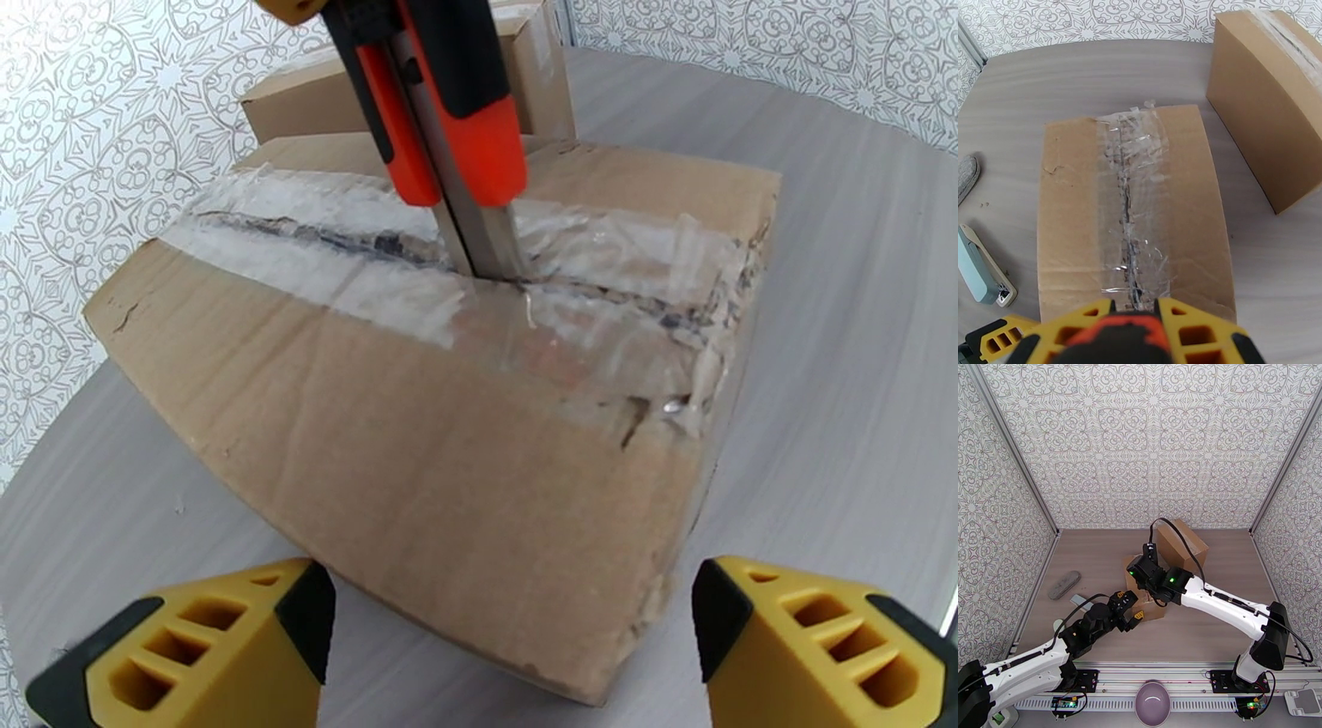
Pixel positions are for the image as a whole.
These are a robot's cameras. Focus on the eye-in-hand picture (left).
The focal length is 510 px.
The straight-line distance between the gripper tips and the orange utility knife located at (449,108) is 90mm.
